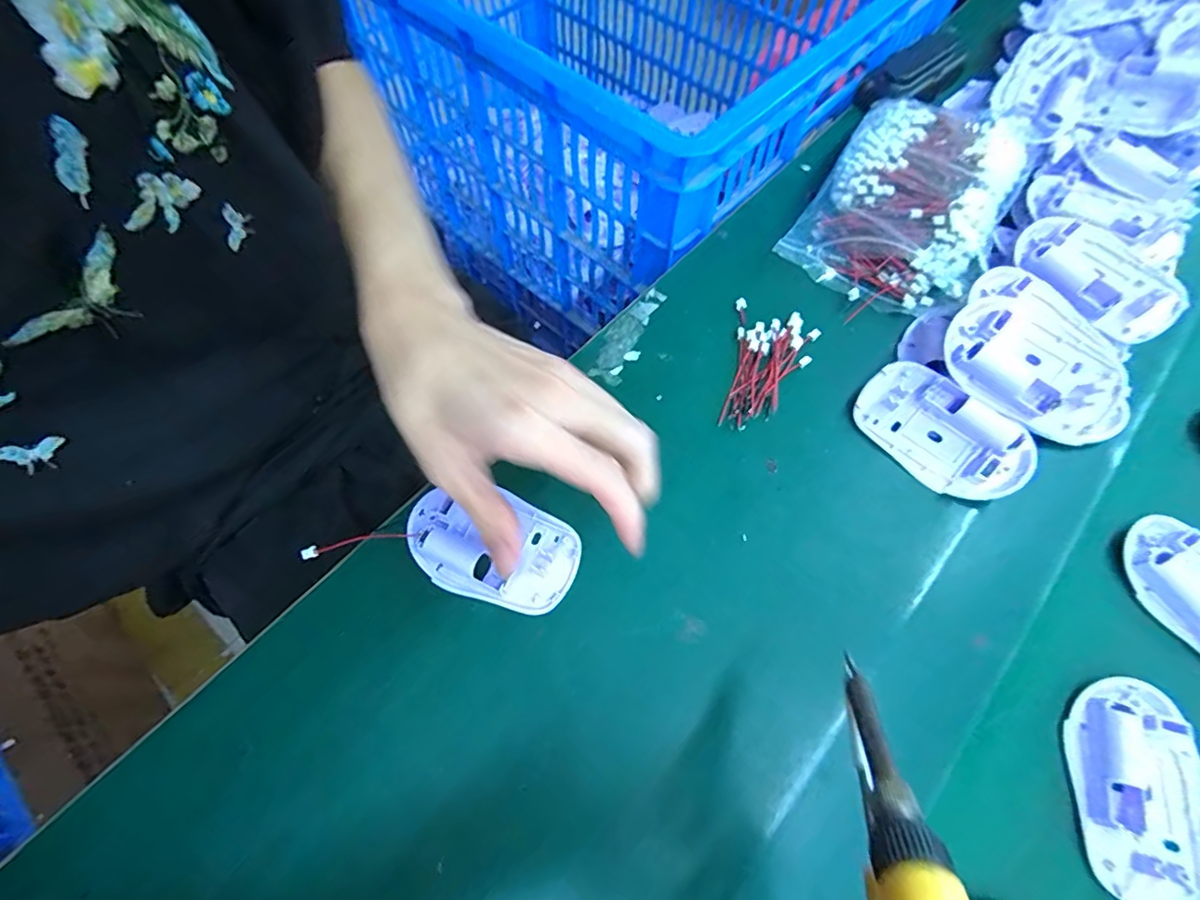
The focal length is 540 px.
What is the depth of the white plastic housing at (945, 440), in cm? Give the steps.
Endpoints: (865, 384), (1023, 487)
Real size ≈ 11.4 cm
Size in pixels = √((1023 − 865)² + (487 − 384)²) = 189 px
Distance = focal length × real size / size in pixels = 540 × 11.4 / 189 = 32.6 cm
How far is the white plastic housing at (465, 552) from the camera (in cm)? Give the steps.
Endpoints: (407, 520), (577, 571)
Real size ≈ 9.9 cm
Size in pixels = √((577 − 407)² + (571 − 520)²) = 177 px
Distance = focal length × real size / size in pixels = 540 × 9.9 / 177 = 30.2 cm
